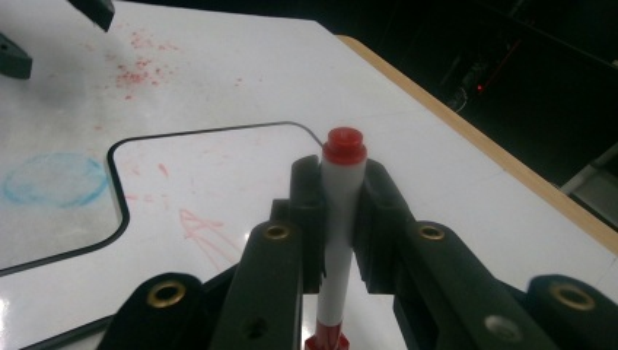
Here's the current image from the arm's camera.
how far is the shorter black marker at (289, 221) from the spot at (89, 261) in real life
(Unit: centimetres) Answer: not in the image
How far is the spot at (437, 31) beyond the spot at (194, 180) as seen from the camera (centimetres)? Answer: 115 cm
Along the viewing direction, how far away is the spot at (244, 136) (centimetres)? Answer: 26 cm
